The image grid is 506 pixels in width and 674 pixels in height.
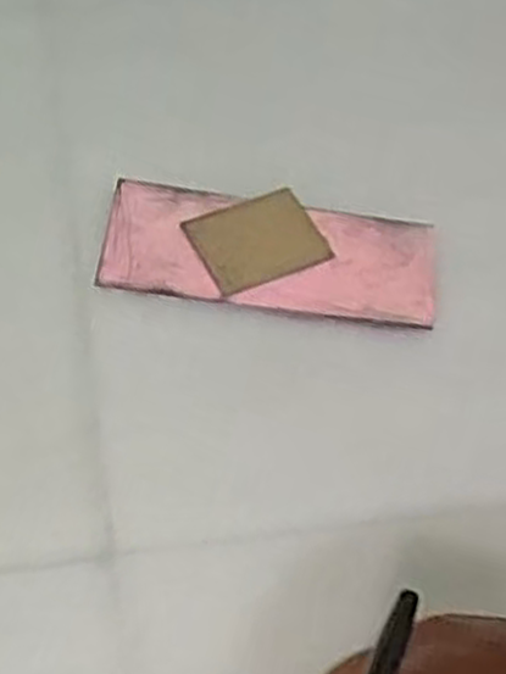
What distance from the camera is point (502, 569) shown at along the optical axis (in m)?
0.458

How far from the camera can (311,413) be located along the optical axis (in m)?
0.491

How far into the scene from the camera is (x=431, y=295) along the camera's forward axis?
20.89 inches

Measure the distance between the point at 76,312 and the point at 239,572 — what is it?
0.552ft

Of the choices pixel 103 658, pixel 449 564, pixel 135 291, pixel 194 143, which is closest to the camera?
pixel 103 658

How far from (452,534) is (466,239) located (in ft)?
0.593

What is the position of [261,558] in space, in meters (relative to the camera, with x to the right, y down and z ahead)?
(0.004, 0.108, 0.447)

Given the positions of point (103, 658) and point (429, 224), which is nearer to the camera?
point (103, 658)

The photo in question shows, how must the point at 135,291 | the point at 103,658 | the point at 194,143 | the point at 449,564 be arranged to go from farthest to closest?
the point at 194,143
the point at 135,291
the point at 449,564
the point at 103,658

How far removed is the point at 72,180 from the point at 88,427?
6.48 inches

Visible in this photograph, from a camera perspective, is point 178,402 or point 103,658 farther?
point 178,402

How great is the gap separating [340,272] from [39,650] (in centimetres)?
26.3

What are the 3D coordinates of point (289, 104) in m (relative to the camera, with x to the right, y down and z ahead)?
(0.022, -0.147, 0.625)

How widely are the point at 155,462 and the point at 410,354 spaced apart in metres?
0.150

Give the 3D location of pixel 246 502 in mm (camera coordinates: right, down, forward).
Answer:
(-3, 83, 461)

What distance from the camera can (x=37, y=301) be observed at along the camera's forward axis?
506 millimetres

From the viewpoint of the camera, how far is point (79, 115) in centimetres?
59.1

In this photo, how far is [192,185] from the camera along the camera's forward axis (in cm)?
56.8

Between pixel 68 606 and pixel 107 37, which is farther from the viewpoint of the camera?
pixel 107 37

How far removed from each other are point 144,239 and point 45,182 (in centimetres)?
7.4

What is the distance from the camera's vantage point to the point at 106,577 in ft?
1.411

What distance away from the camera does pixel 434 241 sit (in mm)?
556

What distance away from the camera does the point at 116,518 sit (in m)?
0.447
